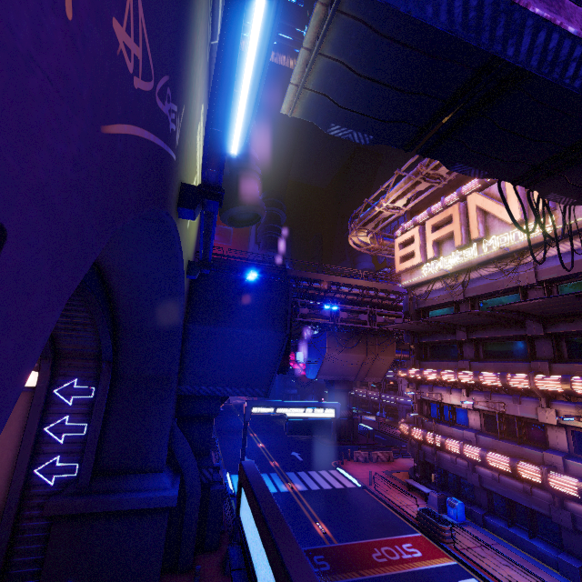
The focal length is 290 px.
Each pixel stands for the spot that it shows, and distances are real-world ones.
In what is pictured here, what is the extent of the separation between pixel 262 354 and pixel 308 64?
1228 cm

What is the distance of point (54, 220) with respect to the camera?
56.3 inches

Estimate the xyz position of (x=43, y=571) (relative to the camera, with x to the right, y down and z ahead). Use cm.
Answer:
(-866, 980, 1016)

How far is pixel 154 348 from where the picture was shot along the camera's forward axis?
495 inches

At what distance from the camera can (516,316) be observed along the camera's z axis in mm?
17094

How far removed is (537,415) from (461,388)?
5161mm

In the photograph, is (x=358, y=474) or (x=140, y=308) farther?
(x=358, y=474)

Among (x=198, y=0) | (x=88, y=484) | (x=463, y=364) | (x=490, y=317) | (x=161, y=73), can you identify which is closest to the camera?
(x=161, y=73)

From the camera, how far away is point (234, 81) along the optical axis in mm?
5422

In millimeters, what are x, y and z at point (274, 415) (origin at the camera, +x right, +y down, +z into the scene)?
(-3120, 23021, 53969)

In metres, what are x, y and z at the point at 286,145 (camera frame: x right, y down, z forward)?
(-1.07, -38.09, 75.94)

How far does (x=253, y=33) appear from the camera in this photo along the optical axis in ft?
26.7

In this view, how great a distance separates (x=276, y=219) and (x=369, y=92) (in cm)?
6561

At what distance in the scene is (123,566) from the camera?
10836 millimetres

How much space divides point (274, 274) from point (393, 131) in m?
24.0

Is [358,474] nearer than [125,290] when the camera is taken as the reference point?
No

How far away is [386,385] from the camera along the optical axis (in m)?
57.7

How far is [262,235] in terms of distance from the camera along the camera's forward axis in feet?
225

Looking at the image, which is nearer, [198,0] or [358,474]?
[198,0]

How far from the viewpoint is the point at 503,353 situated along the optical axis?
19141mm

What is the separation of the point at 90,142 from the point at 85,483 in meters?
14.2

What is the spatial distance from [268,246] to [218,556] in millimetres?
56801

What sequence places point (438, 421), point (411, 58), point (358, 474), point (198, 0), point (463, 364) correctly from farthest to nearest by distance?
point (358, 474) → point (438, 421) → point (463, 364) → point (411, 58) → point (198, 0)
